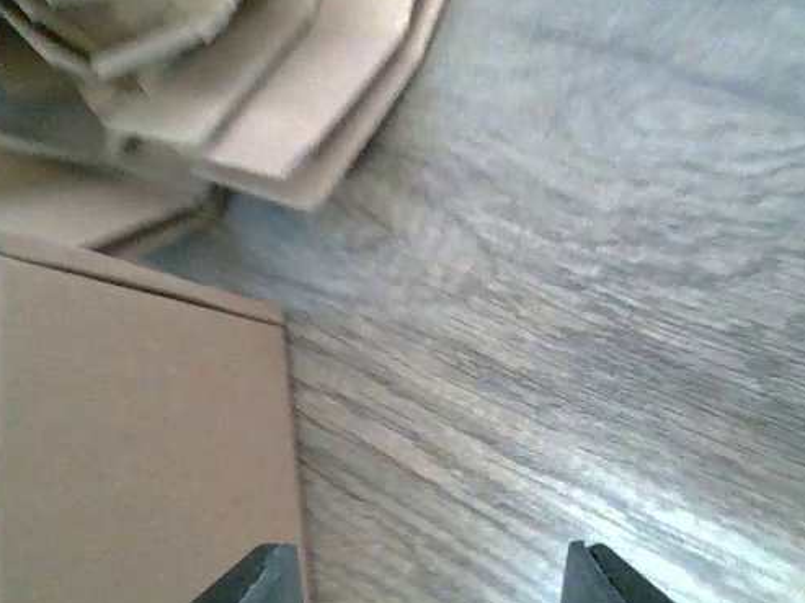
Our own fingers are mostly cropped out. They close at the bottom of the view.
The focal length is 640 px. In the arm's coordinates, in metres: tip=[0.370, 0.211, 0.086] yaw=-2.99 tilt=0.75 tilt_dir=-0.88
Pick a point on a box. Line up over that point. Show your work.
Box: at (100, 437)
Where the gripper would land: (554, 538)
Error right in the image ≈ -0.073 m
Error up in the image ≈ 0.022 m
Image right, in the arm's axes = (cos(yaw), sin(yaw)) = (cos(-2.99), sin(-2.99)) = (-0.989, -0.151)
Image up, in the arm's axes = (-sin(yaw), cos(yaw)) = (0.151, -0.989)
Move = error right * image right + error up * image up = -0.073 * (-0.989, -0.151) + 0.022 * (0.151, -0.989) = (0.076, -0.011) m
New position = tip + move = (0.370, 0.211) + (0.076, -0.011) = (0.446, 0.200) m
Length of the move = sqrt(0.076^2 + (-0.011)^2) = 0.077 m
Lined up to begin with (within 0.02 m)? 0.077 >= 0.02, so no
